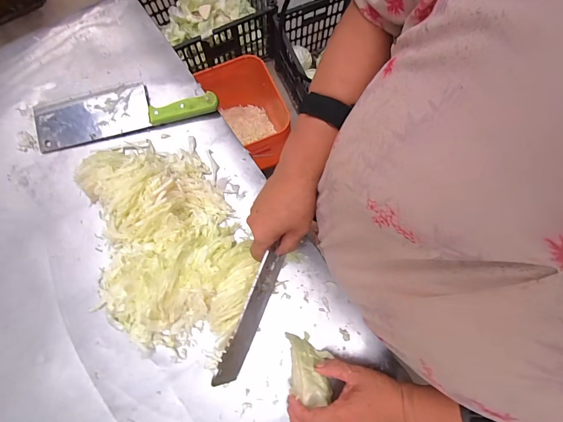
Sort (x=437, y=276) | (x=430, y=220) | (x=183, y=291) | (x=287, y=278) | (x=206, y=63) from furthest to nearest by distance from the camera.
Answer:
(x=206, y=63)
(x=287, y=278)
(x=183, y=291)
(x=437, y=276)
(x=430, y=220)

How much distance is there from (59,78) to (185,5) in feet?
3.026

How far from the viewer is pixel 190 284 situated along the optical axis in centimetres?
42.9

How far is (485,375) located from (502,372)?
12mm

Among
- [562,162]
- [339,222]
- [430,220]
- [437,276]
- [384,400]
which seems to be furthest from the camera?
[384,400]

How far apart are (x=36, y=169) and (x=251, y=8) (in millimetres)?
1161

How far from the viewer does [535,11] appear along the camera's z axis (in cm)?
13.8

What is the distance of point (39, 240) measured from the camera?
48.1 centimetres

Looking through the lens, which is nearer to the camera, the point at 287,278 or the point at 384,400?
the point at 384,400

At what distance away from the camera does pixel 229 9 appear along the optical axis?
1.275m

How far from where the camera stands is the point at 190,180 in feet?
1.596

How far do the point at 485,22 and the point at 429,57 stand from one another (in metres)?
0.038

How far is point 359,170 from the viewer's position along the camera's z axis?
9.34 inches

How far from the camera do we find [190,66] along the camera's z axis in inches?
49.72

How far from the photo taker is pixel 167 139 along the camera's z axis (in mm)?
518

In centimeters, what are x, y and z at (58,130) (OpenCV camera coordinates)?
(-35.5, -12.9, 51.2)

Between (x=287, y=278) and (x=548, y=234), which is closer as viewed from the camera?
(x=548, y=234)

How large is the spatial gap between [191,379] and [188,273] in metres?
0.154

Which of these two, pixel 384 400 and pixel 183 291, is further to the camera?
pixel 183 291

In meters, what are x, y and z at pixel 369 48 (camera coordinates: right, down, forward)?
(0.084, -0.155, 0.307)

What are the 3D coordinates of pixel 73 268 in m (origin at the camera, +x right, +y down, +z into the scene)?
(-0.308, 0.085, 0.476)

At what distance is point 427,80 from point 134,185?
1.272ft

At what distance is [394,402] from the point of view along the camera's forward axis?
1.249ft
